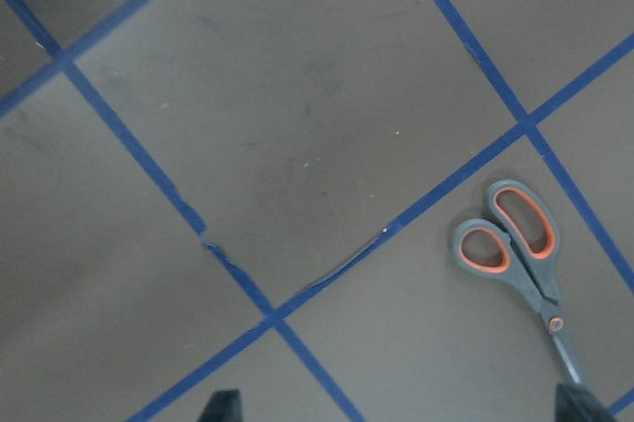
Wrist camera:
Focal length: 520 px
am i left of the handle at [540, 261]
yes

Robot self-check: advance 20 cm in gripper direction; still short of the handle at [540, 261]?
yes

